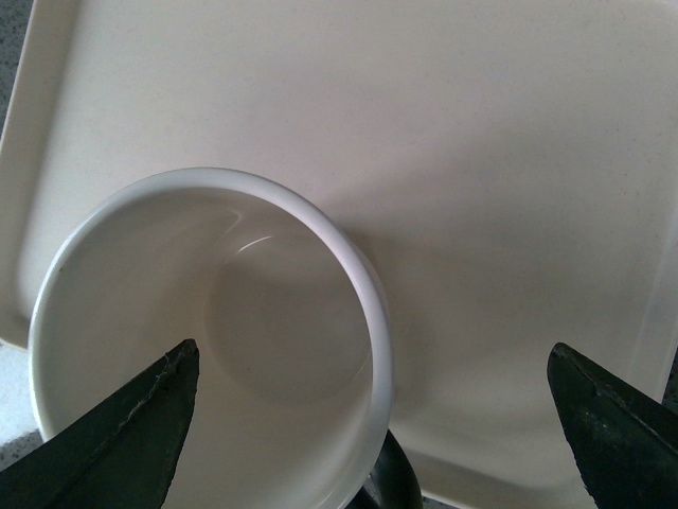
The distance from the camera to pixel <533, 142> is 17.2 centimetres.
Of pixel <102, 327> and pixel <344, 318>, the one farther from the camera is pixel <344, 318>.
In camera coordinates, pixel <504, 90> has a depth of 17.4 centimetres.
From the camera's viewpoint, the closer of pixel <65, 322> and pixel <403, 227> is pixel <65, 322>.
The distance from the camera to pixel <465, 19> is 17.8 centimetres.
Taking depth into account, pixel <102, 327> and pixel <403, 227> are 11.7 centimetres apart.
